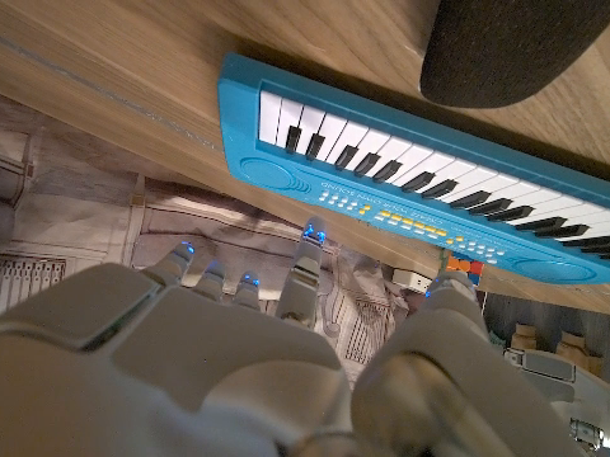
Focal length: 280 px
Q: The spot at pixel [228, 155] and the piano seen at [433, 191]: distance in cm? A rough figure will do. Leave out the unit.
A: 20
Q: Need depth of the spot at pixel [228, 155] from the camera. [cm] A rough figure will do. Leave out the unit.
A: 29
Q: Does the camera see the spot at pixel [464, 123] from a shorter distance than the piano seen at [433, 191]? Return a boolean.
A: True
